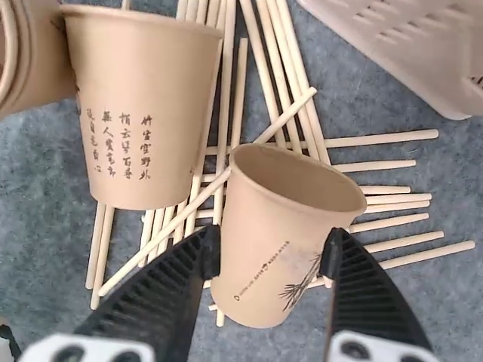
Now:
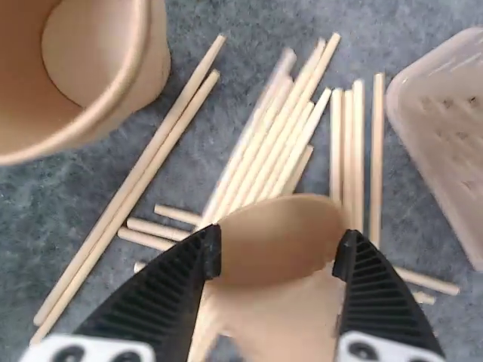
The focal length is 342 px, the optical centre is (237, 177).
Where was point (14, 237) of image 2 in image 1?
[46, 226]
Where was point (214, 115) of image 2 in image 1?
hidden
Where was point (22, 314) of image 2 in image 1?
[77, 285]
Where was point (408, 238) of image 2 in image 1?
[369, 112]
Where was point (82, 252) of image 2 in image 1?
[98, 220]
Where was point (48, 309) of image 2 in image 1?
[92, 273]
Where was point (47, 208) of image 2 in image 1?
[59, 194]
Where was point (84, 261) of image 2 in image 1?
[102, 226]
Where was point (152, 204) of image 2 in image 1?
hidden
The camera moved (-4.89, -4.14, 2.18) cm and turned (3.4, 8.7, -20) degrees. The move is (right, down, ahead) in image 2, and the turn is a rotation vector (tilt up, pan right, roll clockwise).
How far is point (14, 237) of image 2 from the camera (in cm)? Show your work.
Same point in image 1: (46, 226)
Lens distortion: small
Without the rotation = (46, 226) rotated by (-3.4, -8.7, 20) degrees = (-39, 167)
Shift in y = 167 - 237 = -70 px
Pixels from centre = 167 - 177 = -10 px
Depth = (focal length * move down - pixels from centre * move ahead) / shift = (342 * (-4.14) - (-10) * 2.18) / (-70) = (-1415.88 - (-21.8)) / (-70) = -1394.08 / (-70) = 19.9 cm
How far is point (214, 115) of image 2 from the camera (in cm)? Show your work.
Same point in image 1: hidden, so can't triangulate
Depth by eye ≈ 19.3 cm
